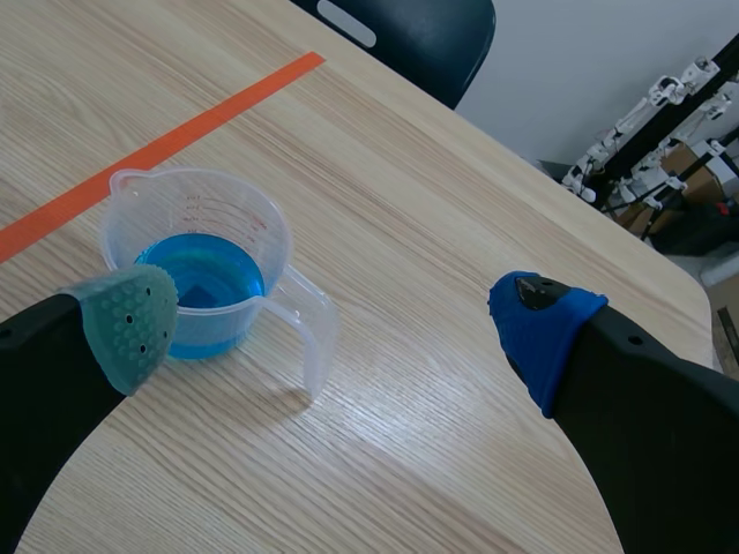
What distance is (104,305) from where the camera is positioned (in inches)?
3.61

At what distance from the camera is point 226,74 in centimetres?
43.5

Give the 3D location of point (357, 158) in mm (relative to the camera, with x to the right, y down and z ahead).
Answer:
(-19, -112, 437)

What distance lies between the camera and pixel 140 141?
14.00 inches

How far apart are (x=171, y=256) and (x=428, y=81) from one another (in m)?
0.484

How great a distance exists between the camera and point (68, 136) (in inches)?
13.17

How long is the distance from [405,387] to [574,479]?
0.147 metres

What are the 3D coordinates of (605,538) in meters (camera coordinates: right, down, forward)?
(0.164, 0.189, 0.319)

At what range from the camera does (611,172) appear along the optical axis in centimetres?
175.0

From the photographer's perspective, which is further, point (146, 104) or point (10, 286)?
point (146, 104)

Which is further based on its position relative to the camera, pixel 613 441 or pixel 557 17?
pixel 557 17

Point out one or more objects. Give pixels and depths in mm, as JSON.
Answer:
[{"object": "blue cup", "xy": [202, 271], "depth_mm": 295}]

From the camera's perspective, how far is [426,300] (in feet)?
1.230

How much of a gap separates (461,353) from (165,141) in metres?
0.293

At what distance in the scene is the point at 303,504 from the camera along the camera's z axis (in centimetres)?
26.1

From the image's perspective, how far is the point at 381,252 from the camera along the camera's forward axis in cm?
38.5

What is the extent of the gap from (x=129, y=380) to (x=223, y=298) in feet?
0.655

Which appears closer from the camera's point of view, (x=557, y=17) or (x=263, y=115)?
(x=263, y=115)
